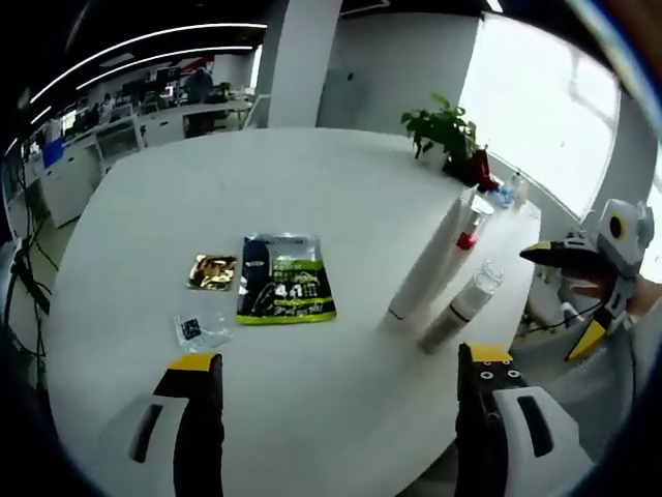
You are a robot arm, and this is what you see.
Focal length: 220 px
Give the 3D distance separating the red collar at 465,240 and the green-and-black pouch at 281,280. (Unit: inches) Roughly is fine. approx. 9 inches
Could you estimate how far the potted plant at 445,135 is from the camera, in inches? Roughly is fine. approx. 29 inches
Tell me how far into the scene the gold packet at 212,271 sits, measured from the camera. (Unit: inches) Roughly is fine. approx. 10 inches
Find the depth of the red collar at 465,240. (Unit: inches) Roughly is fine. approx. 8 inches
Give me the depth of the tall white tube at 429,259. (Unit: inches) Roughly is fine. approx. 7 inches
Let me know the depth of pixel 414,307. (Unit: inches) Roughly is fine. approx. 9 inches
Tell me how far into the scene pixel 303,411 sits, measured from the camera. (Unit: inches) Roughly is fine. approx. 6 inches
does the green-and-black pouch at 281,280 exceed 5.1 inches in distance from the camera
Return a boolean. true
